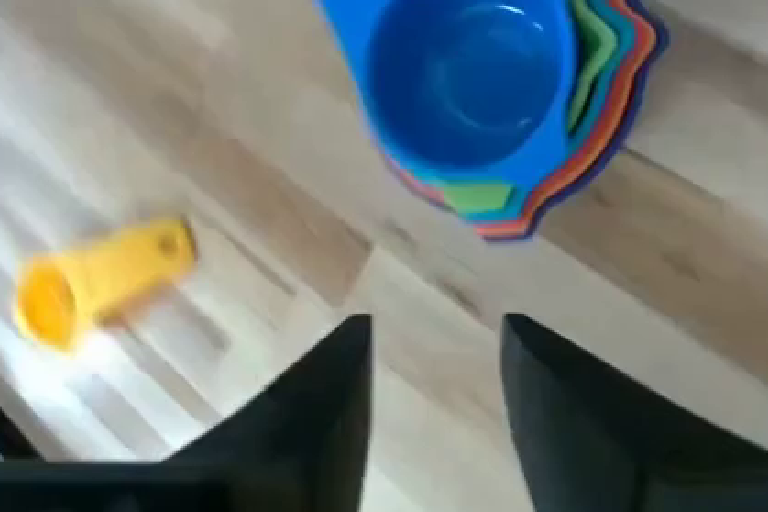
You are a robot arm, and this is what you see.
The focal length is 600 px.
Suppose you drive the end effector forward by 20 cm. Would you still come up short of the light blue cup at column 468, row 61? no
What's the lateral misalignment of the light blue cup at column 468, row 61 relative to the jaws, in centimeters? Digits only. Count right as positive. 1.2
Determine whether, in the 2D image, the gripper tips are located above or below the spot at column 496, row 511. above
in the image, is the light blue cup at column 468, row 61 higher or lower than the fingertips higher
